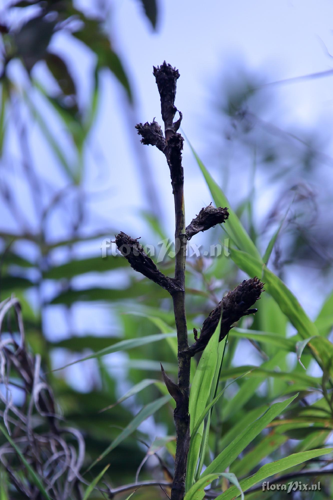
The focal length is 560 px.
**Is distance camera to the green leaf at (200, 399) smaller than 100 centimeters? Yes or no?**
yes

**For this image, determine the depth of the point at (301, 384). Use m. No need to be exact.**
Approximately 0.70 meters.

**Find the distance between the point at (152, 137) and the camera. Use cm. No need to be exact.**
About 47 centimeters from the camera.

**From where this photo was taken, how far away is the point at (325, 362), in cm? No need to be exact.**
It's 67 centimeters away.

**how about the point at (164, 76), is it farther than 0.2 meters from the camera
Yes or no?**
yes

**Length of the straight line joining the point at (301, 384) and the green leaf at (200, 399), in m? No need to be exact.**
Looks like 0.26 meters.

